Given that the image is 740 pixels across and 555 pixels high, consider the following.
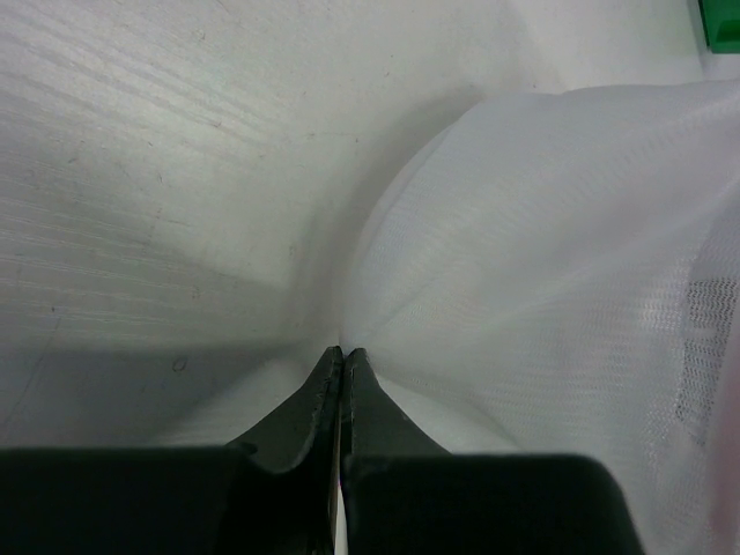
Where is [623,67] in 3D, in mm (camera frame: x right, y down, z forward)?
(168, -146, 304)

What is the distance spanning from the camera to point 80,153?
9.6cm

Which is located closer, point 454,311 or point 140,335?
point 140,335

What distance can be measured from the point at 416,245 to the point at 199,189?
3.16 inches

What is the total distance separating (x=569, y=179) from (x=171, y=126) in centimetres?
14.0

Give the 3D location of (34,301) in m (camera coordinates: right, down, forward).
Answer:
(-0.075, 0.004, 0.097)

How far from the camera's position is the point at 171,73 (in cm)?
10.5

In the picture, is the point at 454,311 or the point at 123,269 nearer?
the point at 123,269

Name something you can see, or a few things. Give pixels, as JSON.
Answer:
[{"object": "mesh", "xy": [555, 289]}]

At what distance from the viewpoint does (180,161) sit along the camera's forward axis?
0.367 feet

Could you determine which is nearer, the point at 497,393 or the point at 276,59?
the point at 276,59

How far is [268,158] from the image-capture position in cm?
12.9

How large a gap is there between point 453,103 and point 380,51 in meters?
0.046

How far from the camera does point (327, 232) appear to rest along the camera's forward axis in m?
0.152

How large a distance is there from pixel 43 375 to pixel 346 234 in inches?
3.72

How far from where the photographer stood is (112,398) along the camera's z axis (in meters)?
0.114

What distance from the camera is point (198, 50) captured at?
10.8 cm

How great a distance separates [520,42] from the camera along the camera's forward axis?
0.681 feet
